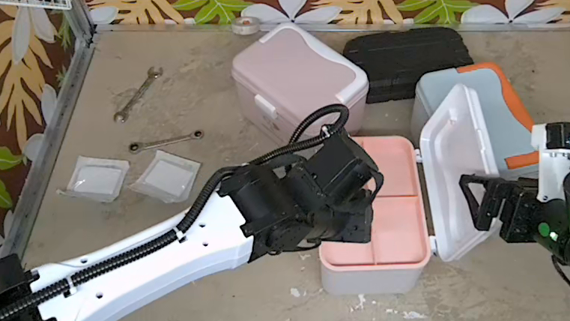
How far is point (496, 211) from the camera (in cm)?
63.7
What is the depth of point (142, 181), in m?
0.99
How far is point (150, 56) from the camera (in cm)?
119.4
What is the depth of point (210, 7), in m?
1.24
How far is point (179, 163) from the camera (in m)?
1.01
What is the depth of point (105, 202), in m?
0.96
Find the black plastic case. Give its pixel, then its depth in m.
(391, 73), 0.982 m
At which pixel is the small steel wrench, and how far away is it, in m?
(134, 148), 1.037 m
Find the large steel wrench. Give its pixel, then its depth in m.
(119, 116), 1.083 m
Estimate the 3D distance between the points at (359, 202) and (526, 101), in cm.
58.3
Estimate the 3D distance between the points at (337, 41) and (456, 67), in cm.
33.2
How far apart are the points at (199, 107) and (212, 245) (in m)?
0.64
